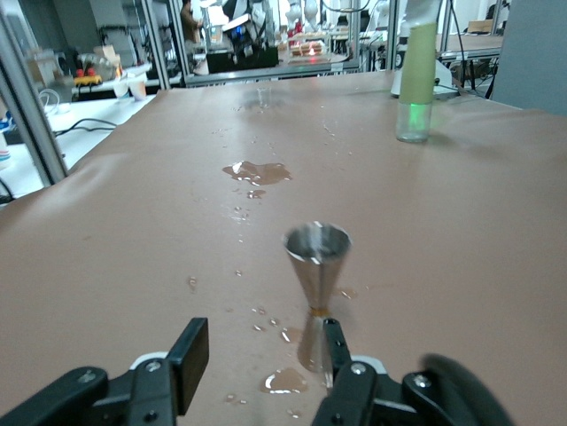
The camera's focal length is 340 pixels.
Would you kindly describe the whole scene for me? A robot gripper with black fingers faces a brown-covered table with puddles and drops of liquid on it. An hourglass-shaped metal cup stands near the fingers, and a green and clear object is farther back on the right. Behind the table is a cluttered workspace with metal frames, white tables, cables and equipment.
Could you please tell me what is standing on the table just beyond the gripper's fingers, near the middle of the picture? It is a shiny metal double-ended cup that looks like a jigger.
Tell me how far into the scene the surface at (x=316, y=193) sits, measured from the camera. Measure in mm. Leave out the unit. 579
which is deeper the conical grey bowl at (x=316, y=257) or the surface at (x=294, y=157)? surface at (x=294, y=157)
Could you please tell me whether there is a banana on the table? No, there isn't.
